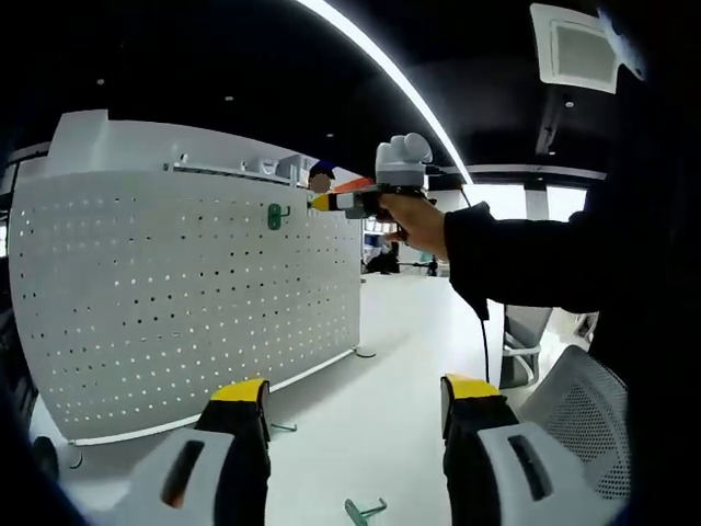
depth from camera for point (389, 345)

about 60.1 cm

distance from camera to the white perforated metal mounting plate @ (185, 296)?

about 25.4 cm

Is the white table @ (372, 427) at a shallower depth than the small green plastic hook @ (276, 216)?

yes

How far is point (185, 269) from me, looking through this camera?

about 25.2 cm

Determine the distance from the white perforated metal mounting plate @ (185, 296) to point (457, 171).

about 550.6 cm

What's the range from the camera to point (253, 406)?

about 7.6 cm

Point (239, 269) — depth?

about 31.9 cm

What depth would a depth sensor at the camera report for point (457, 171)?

about 453.5 cm

